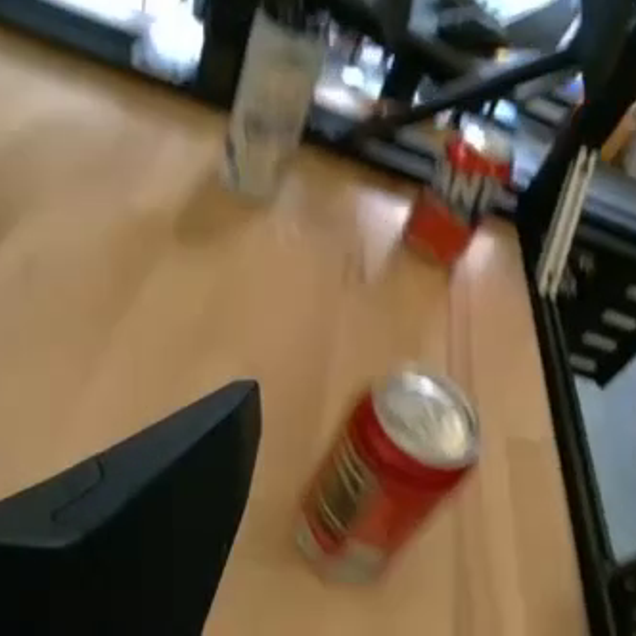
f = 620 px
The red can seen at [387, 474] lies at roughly 10.7 inches from the camera.
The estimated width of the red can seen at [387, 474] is 2.3 inches.
